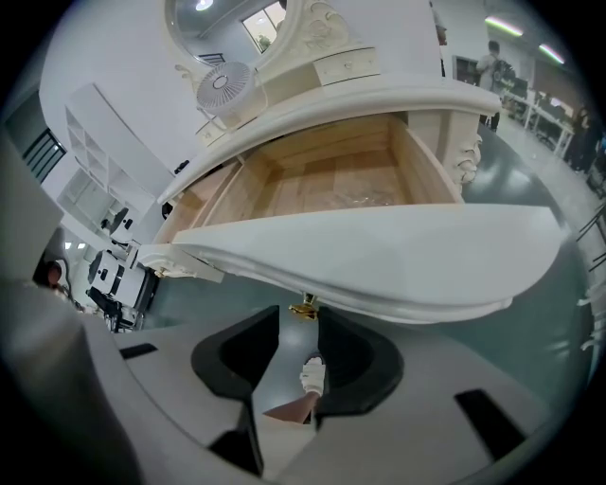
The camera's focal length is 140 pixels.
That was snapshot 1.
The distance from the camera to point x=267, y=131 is 19 centimeters.
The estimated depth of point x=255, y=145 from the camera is 23 centimeters.
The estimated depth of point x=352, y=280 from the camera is 6 centimeters.
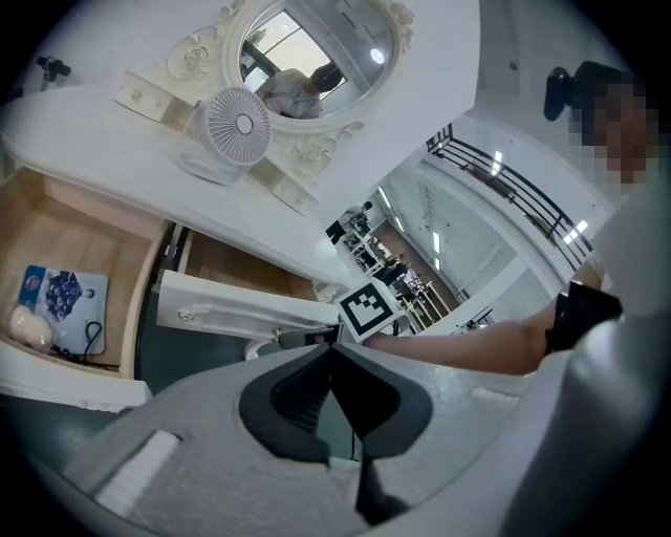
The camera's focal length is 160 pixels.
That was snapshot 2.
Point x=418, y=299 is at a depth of 416 centimeters.
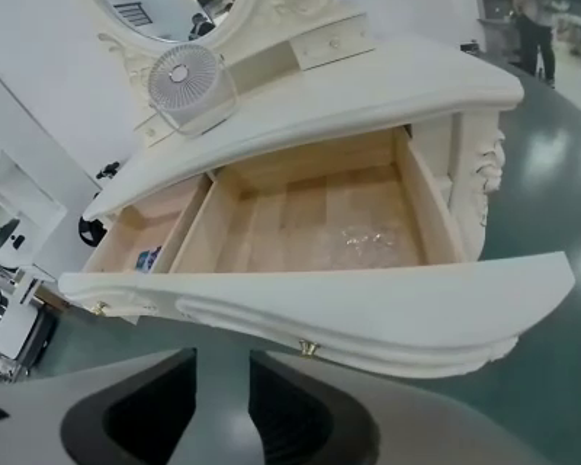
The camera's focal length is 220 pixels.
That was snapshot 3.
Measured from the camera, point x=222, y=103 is 39 centimeters away.
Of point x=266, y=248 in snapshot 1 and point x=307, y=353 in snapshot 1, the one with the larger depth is point x=307, y=353 in snapshot 1.
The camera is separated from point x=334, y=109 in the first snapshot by 14 centimeters.
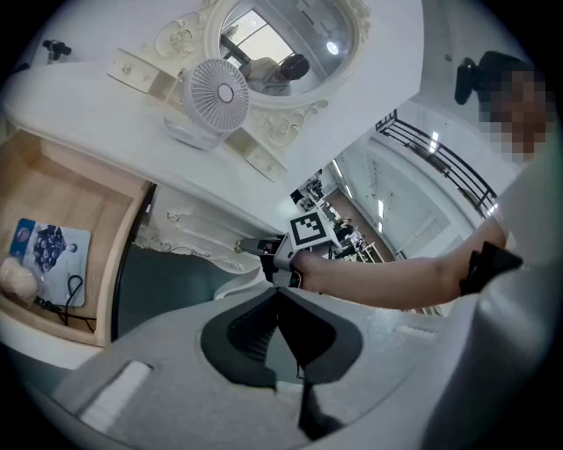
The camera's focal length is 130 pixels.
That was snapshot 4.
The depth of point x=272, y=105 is 40 centimeters.
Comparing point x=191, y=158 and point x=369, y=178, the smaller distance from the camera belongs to point x=191, y=158.
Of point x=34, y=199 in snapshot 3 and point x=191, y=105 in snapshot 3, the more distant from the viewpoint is point x=34, y=199 in snapshot 3.
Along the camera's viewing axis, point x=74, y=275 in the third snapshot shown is 31 centimeters out.
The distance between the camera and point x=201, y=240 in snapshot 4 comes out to 29 centimeters.
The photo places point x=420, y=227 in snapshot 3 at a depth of 27 centimeters.
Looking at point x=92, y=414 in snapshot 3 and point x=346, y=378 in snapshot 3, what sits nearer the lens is point x=92, y=414 in snapshot 3.
